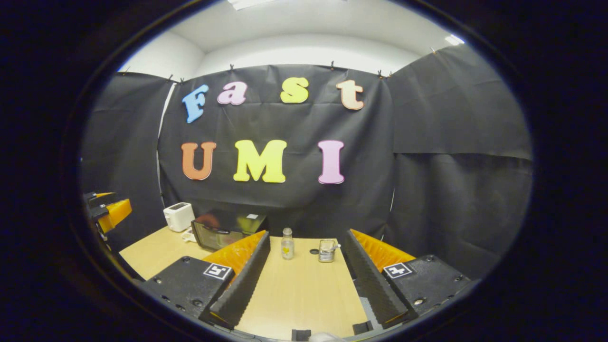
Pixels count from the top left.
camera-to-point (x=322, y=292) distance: 40.9 cm.
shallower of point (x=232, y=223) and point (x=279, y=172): Point (x=232, y=223).
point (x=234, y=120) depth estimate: 91.2 cm.
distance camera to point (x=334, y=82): 89.3 cm.
